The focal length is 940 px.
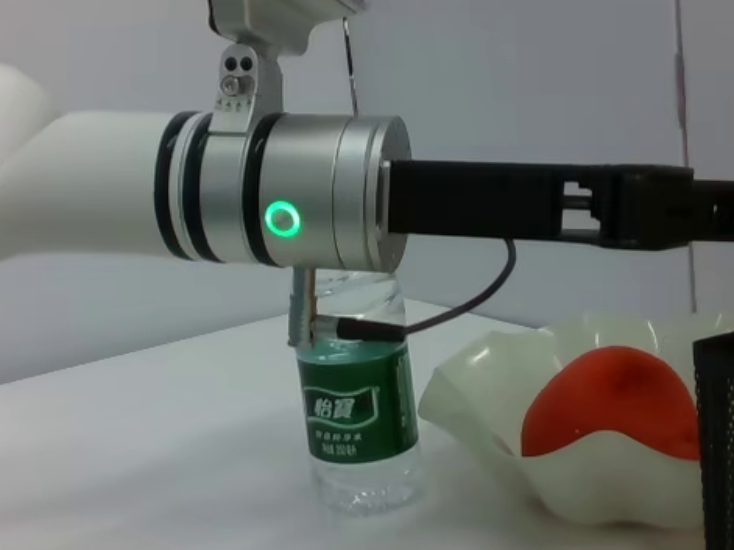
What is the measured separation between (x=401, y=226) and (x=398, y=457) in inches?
6.88

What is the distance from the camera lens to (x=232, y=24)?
36.0 cm

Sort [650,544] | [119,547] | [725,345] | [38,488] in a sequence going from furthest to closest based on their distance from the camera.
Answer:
1. [38,488]
2. [119,547]
3. [650,544]
4. [725,345]

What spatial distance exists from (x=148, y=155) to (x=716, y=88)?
0.39 metres

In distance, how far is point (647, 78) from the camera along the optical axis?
0.65 metres

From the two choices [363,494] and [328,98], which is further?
[328,98]

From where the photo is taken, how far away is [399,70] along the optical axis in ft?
2.91

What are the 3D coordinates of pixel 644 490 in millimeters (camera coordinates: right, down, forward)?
(118, 92, 411)

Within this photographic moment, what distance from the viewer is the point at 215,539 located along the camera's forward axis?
0.48 m

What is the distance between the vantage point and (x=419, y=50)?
854 mm

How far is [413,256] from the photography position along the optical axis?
0.94 metres

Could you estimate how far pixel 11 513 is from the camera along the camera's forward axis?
1.788 ft

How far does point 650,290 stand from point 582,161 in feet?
0.36

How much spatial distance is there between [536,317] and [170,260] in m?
0.35

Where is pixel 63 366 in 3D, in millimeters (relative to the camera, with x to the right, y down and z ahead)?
(-281, 85, 864)

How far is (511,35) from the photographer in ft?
2.46

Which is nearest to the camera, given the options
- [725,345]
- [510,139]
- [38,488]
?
[725,345]

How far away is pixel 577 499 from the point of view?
0.43m

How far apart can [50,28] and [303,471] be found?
1.582 ft

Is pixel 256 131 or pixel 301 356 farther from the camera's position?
pixel 301 356

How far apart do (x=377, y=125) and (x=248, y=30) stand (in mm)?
62

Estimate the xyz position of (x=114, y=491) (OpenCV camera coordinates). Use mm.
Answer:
(-151, 129, 560)

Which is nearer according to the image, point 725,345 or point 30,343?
point 725,345
